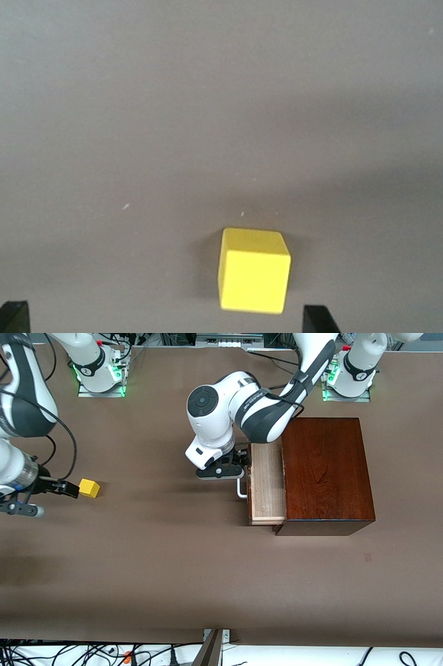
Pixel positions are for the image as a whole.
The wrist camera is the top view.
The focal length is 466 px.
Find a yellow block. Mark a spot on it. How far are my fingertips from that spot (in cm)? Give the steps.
Where the fingertips would meet: at (170, 316), depth: about 16.4 cm
Yellow block: at (253, 270), depth: about 35.6 cm
Forward = object depth - fingertip depth = 35.6 - 16.4 = 19.2 cm
Right of the fingertips: about 5.1 cm
Down from the fingertips: about 3.4 cm
Distance = sqrt(forward^2 + right^2 + down^2) = sqrt(19.2^2 + 5.1^2 + 3.4^2) = 20.2 cm
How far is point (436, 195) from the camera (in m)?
0.392
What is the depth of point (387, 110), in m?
0.378
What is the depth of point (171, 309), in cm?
41.3
